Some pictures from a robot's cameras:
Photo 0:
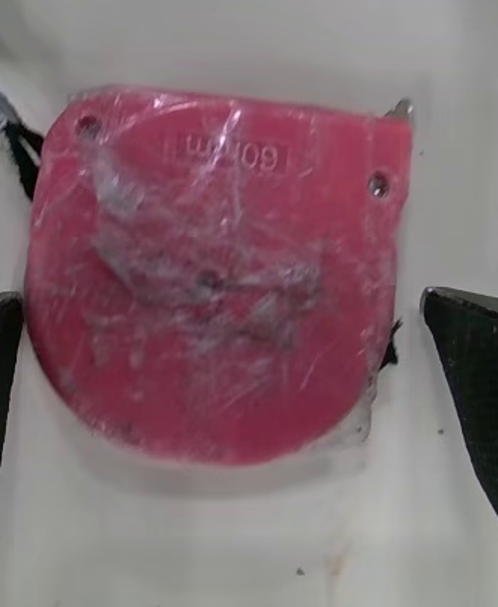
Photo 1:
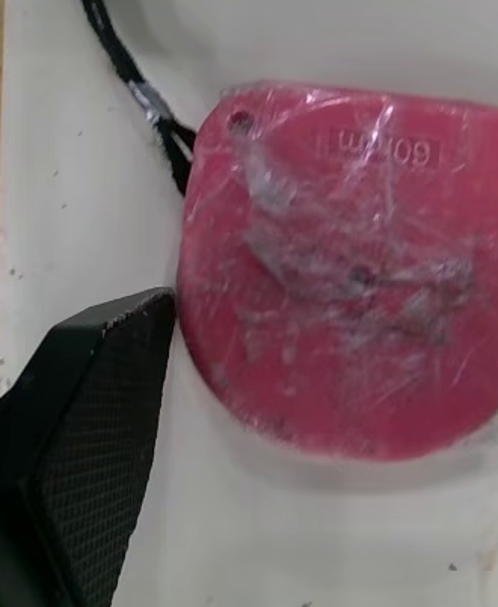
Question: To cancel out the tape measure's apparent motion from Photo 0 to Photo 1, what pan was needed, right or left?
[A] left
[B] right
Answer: B

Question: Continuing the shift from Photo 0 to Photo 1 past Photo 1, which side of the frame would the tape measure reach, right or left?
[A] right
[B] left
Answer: A

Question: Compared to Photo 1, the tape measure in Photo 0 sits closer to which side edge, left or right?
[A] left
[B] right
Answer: A

